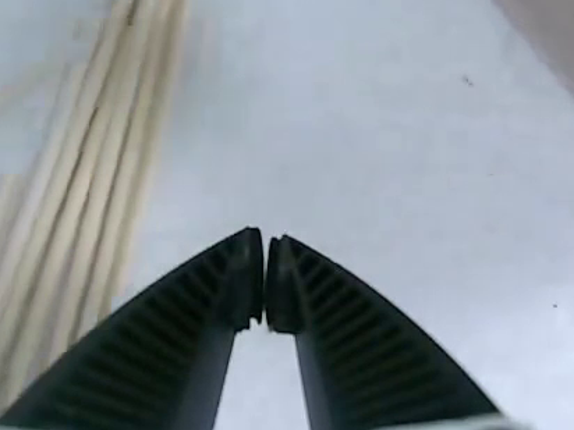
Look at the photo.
distance camera to the spot at pixel 566,81: 19.6 cm.
the spot at pixel 91,109 depth (from camera): 20.5 cm.
the spot at pixel 180,196 depth: 20.8 cm.
3D dist the spot at pixel 180,196 to the spot at pixel 420,189: 7.8 cm.
distance from the spot at pixel 507,349 to the spot at pixel 91,109: 15.5 cm.
